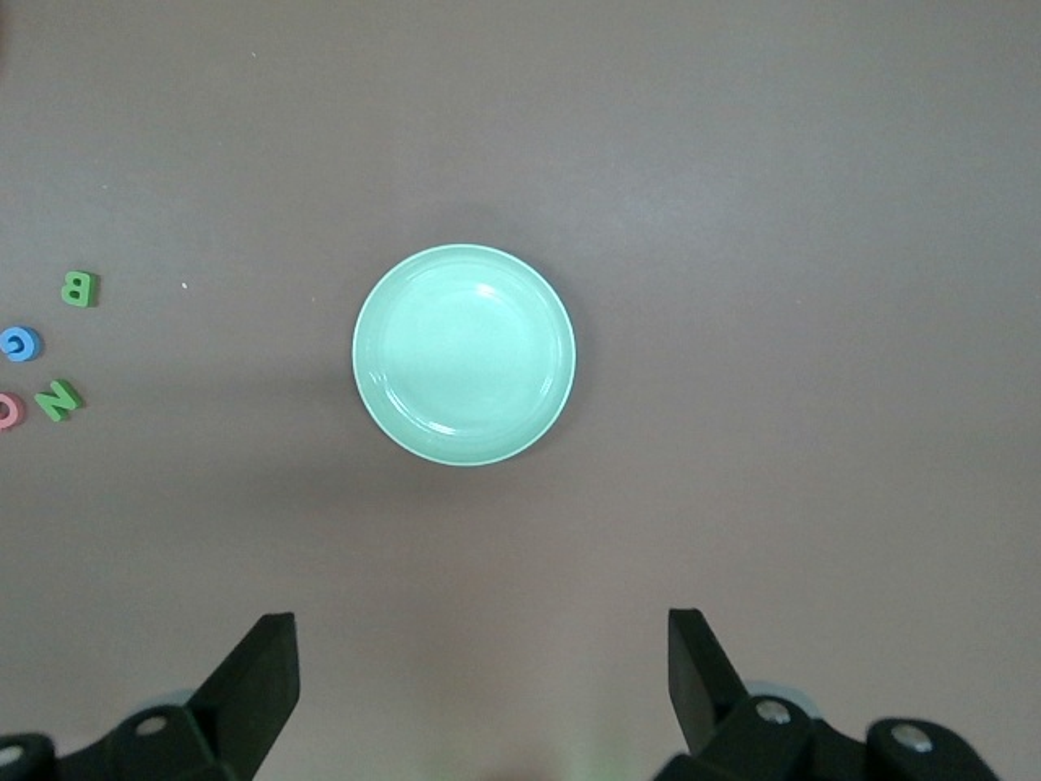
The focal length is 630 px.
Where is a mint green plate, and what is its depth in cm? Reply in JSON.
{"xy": [462, 353], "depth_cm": 57.8}
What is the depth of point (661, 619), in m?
0.627
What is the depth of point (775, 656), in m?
0.632
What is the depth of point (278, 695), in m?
0.139
